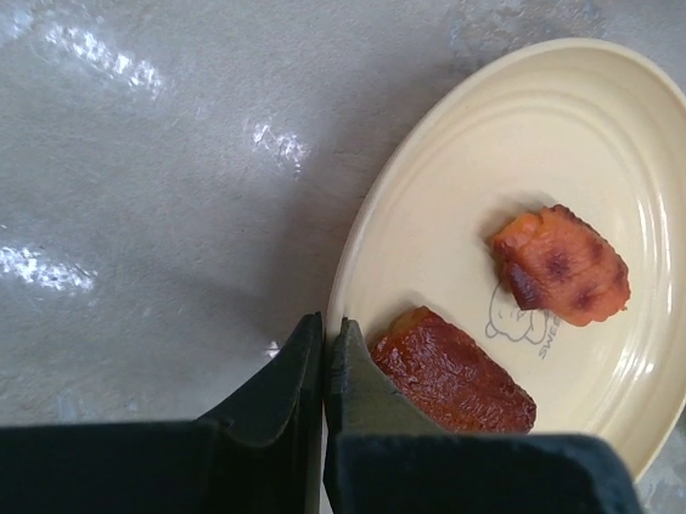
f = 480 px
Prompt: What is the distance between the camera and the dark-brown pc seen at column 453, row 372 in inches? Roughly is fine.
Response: 6

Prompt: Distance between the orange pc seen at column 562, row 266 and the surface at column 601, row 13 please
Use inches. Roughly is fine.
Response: 4

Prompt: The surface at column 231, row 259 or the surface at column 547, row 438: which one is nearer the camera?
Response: surface at column 547, row 438

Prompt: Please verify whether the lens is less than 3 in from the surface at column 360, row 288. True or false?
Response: False.

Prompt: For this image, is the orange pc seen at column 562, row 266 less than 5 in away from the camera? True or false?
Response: False.

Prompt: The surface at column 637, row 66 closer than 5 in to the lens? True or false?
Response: False.

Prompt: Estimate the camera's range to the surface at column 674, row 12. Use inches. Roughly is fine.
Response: 8

